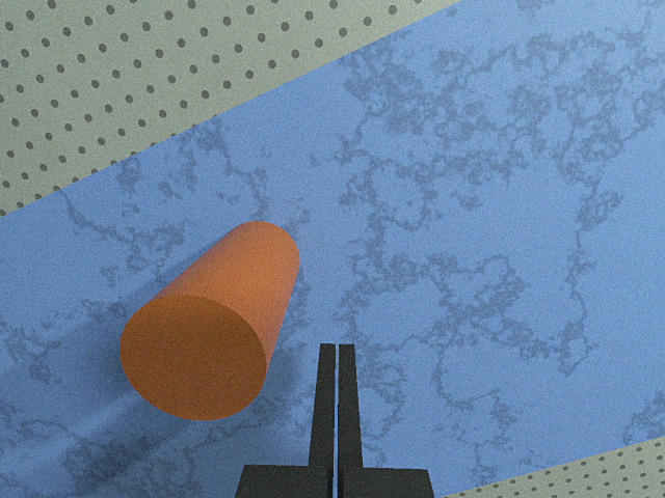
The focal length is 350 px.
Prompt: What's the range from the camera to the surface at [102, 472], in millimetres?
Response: The camera is 202 millimetres from the surface at [102, 472].

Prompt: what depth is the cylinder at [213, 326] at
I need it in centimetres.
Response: It's roughly 8.4 centimetres from the lens.

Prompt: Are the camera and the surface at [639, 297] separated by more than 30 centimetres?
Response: no

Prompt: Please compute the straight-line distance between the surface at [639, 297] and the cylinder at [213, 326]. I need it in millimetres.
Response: Roughly 188 millimetres in a straight line.

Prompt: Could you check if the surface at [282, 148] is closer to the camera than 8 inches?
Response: yes

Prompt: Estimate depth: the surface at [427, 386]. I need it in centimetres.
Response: Close to 17.9 centimetres.

